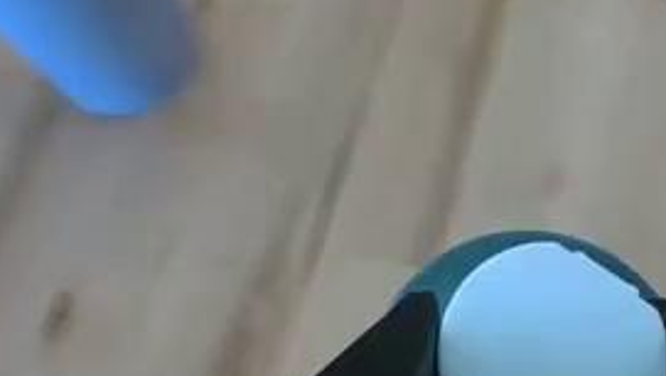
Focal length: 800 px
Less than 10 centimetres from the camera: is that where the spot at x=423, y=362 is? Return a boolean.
true
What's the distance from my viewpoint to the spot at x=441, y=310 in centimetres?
10.0
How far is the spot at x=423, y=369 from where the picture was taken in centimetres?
8.4
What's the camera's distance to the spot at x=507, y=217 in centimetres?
28.8
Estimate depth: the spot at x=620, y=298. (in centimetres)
9.0
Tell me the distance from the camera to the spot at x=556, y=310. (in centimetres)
9.0
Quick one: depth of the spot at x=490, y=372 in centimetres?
8.9
